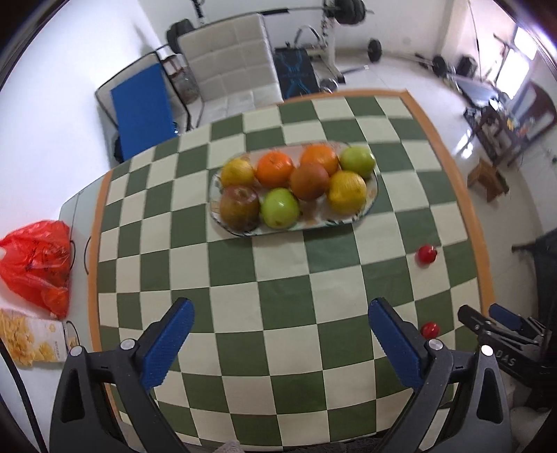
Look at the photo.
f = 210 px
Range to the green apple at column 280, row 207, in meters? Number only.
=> 0.283
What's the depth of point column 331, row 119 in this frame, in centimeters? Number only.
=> 39.0
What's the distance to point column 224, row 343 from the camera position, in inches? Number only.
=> 11.6
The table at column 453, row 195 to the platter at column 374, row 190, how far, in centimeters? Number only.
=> 19.1
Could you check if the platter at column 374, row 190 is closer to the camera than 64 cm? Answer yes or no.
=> yes
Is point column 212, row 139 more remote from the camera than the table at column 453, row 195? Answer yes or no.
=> yes
